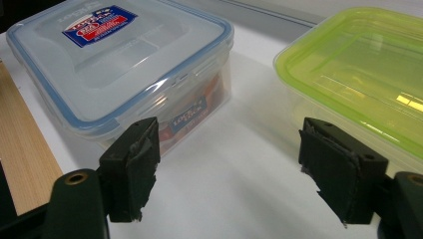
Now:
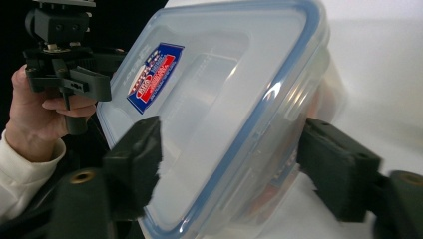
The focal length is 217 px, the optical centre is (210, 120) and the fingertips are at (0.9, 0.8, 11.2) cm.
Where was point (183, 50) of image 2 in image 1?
[136, 17]
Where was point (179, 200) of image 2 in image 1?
[102, 106]
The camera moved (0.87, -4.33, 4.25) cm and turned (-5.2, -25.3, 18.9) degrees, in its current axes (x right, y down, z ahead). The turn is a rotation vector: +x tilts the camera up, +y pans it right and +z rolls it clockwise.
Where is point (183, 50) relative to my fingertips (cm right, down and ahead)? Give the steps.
Match in image 1: (136, 17)
Lens distortion: small
With the camera's turn undone = (136, 17) rotated by (5.2, 25.3, -18.9) degrees = (201, 15)
Disparity in y = 15 - 50 = -35 px
Pixels from centre = 15 - 120 = -105 px
Depth = (focal length · move down - pixels from centre · move ahead) / disparity = (217 · (-4.33) - (-105) · 4.25) / (-35) = (-939.61 - (-446.25)) / (-35) = -493.36 / (-35) = 14.1 cm
Right of the camera = (x - centre x) · depth / focal length = (183 - 210) · 14.1 / 217 = -1.8 cm
Down from the camera = (y - centre y) · depth / focal length = (50 - 120) · 14.1 / 217 = -4.5 cm
Offset = (right, down, depth) - fingertips = (-1.8, -4.5, 14.1) - (0.9, 0.8, 11.2) = (-2.7, -5.3, 2.9) cm
Between the fingers? no
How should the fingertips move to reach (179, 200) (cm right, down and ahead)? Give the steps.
Match in image 1: (102, 106)
Lens distortion: small
With the camera's turn undone = (102, 106) rotated by (5.2, 25.3, -18.9) degrees = (202, 106)
Disparity in y = 106 - 200 = -94 px
Pixels from centre = 106 - 120 = -14 px
Depth = (focal length · move down - pixels from centre · move ahead) / disparity = (217 · (-4.33) - (-14) · 4.25) / (-94) = (-939.61 - (-59.5)) / (-94) = -880.11 / (-94) = 9.4 cm
Right of the camera = (x - centre x) · depth / focal length = (179 - 210) · 9.4 / 217 = -1.3 cm
Down from the camera = (y - centre y) · depth / focal length = (200 - 120) · 9.4 / 217 = 3.5 cm
Offset = (right, down, depth) - fingertips = (-1.3, 3.5, 9.4) - (0.9, 0.8, 11.2) = (-2.2, 2.7, -1.8) cm
Between the fingers? no
